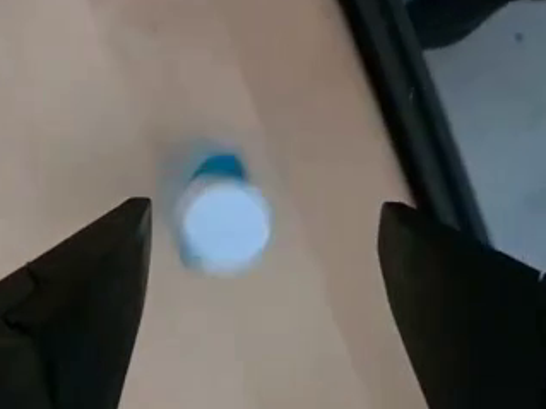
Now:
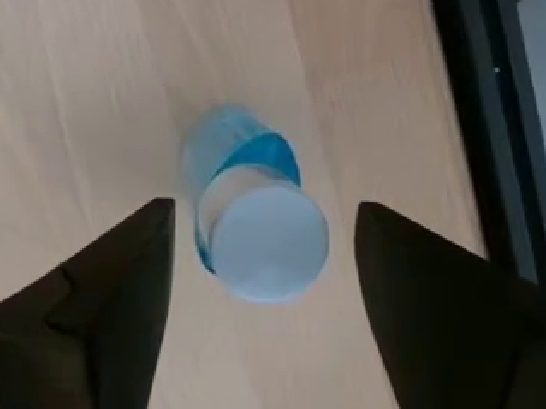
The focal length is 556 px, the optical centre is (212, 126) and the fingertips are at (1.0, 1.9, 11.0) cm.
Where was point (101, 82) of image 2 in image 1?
[90, 132]
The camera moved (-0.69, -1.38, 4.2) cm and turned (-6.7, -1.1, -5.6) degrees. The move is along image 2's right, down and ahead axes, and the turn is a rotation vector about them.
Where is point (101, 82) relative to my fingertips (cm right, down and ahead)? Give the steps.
Match in image 1: (90, 132)
Lens distortion: small
With the camera's turn undone = (90, 132) rotated by (6.7, 1.1, 5.6) degrees = (104, 55)
Disparity in y = 55 - 82 = -27 px
Pixels from centre = 55 - 126 = -71 px
Depth = (focal length * move down - pixels from centre * move ahead) / disparity = (556 * (-1.38) - (-71) * 4.2) / (-27) = (-767.28 - (-298.2)) / (-27) = -469.08 / (-27) = 17.4 cm
Right of the camera = (x - centre x) * depth / focal length = (101 - 212) * 17.4 / 556 = -3.5 cm
Down from the camera = (y - centre y) * depth / focal length = (82 - 126) * 17.4 / 556 = -1.4 cm
Offset = (right, down, depth) - fingertips = (-3.5, -1.4, 17.4) - (1.0, 1.9, 11.0) = (-4.5, -3.3, 6.4) cm
Is that point where the fingertips would close? no
